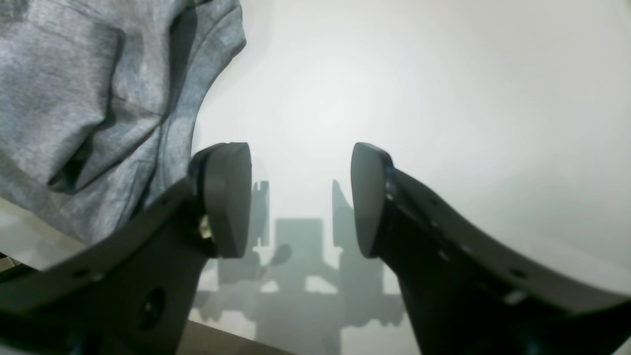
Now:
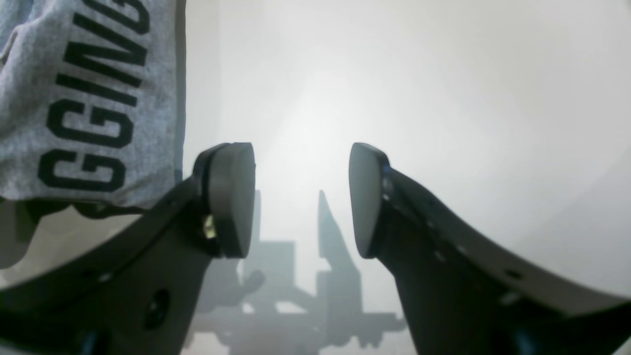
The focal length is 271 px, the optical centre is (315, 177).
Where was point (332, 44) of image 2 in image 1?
out of view
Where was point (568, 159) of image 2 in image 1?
[584, 87]
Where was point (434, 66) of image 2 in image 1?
out of view
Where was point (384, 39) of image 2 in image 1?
out of view
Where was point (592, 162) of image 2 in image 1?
[612, 93]
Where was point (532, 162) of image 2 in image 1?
[541, 88]
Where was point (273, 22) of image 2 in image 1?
out of view
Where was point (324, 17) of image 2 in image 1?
out of view
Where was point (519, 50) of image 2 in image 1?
out of view
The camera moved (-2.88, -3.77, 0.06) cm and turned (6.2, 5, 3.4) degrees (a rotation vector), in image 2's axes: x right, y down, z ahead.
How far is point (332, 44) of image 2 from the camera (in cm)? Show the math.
Same point in image 1: out of view, so can't triangulate
Estimated depth ≈ 19.3 cm
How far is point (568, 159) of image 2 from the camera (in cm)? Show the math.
Same point in image 1: (584, 87)
Lens distortion: small
Corrected for the turn = (584, 87) rotated by (-6.2, -5, -3.4) degrees = (529, 111)
Shift in y = 111 - 159 = -48 px
Pixels from centre = 111 - 177 = -66 px
Depth = (focal length × move down - pixels from centre × move ahead) / shift = (271 × (-3.77) - (-66) × 0.06) / (-48) = (-1021.67 - (-3.96)) / (-48) = -1017.71 / (-48) = 21.2 cm
